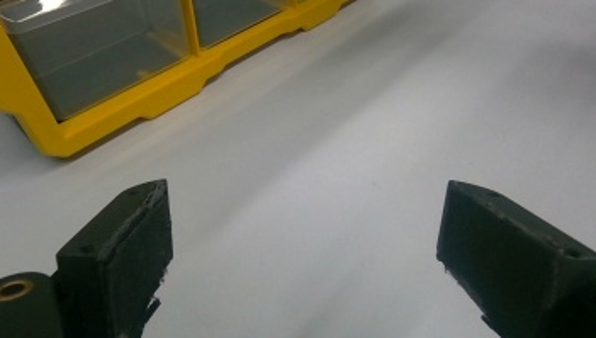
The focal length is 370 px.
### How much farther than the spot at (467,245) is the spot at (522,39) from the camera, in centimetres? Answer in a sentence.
Measured from the camera, the spot at (522,39) sits behind the spot at (467,245) by 30.4 centimeters.

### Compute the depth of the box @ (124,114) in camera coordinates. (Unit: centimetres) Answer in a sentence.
The photo places the box @ (124,114) at a depth of 26.5 centimeters.

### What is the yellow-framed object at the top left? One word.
Container

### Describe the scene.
Two dark gripper jaws reach in from the bottom corners over a plain, pale surface. At the upper left is part of a yellow-framed container with clear compartments. The space between the jaws is empty.

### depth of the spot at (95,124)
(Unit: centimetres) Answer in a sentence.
The estimated depth of the spot at (95,124) from the camera is 25.0 centimeters.

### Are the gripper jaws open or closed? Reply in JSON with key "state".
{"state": "open"}

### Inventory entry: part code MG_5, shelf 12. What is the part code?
The part code is MG_5.

